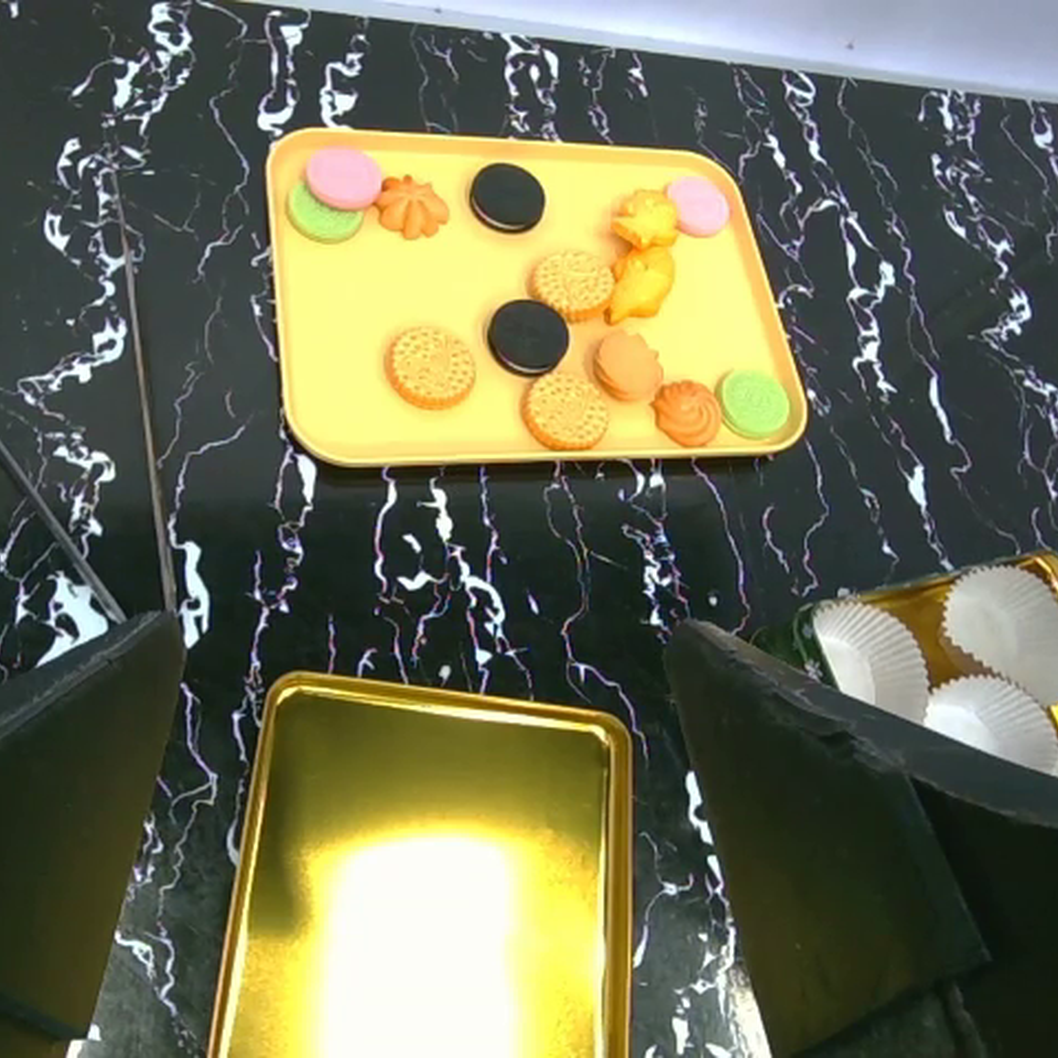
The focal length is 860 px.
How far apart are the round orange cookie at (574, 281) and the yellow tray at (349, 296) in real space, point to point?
approx. 132 mm

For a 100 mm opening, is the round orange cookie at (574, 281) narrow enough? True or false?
true

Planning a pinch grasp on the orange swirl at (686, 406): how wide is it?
approx. 40 mm

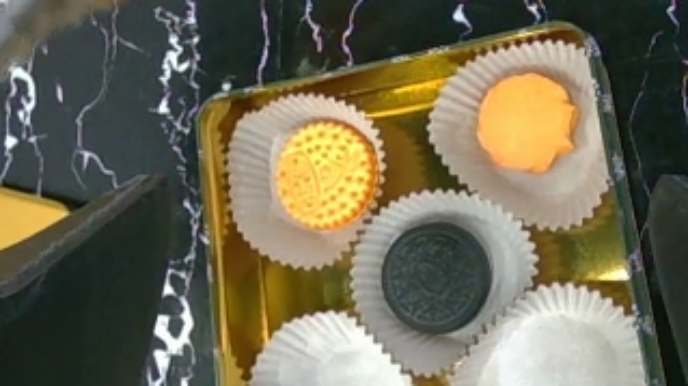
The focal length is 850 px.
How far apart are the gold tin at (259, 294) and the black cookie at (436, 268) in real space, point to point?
approx. 81 mm

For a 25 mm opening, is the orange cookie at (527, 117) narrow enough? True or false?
false

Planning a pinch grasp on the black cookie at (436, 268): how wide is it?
approx. 46 mm

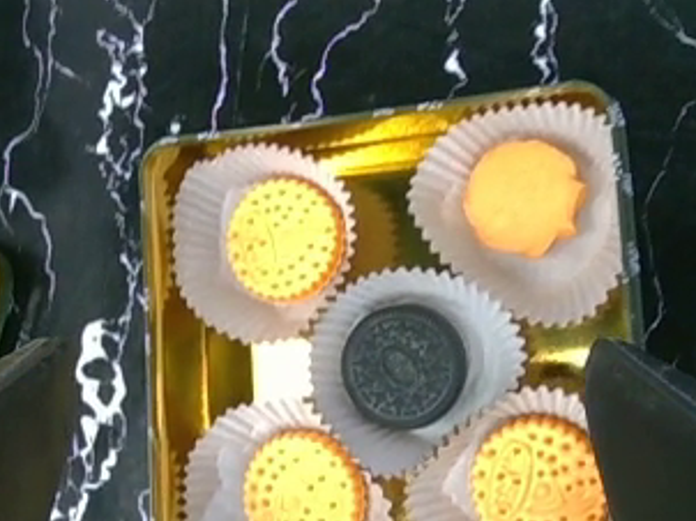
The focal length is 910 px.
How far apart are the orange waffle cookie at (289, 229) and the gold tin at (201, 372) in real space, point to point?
approx. 65 mm

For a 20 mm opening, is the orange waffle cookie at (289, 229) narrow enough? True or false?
false

